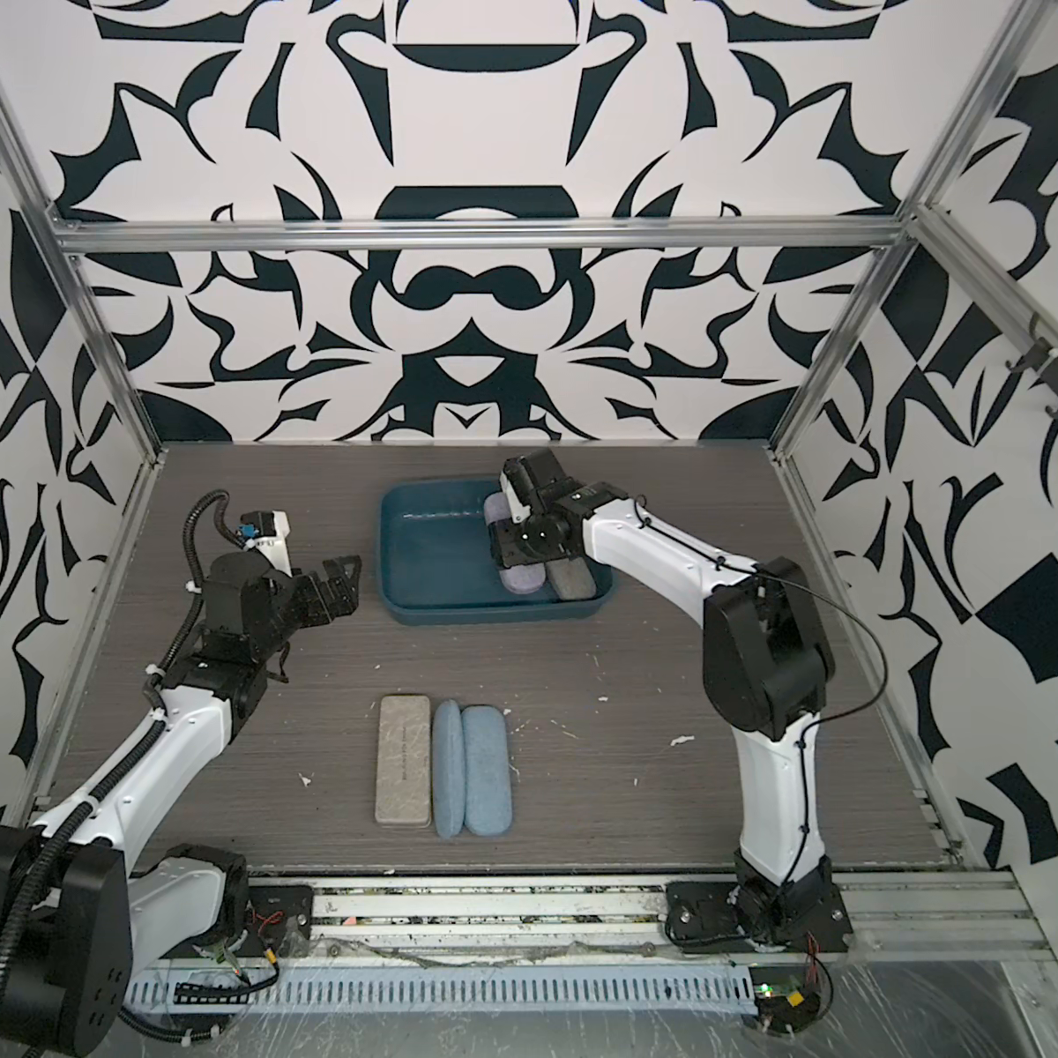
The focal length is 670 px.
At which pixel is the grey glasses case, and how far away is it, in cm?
(571, 578), 101.4 cm
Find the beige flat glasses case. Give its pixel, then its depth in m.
(403, 760), 0.839 m
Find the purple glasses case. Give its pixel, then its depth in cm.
(519, 579), 95.0 cm
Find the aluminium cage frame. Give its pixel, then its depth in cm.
(596, 227), 97.3 cm
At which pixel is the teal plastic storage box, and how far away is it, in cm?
(437, 564), 104.2 cm
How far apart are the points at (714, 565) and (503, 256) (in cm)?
60.6
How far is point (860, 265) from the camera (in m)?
1.006
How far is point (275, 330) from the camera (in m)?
1.094
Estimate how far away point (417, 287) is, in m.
1.033
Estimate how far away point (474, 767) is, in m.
0.831
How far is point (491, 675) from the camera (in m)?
0.955
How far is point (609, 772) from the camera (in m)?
0.868
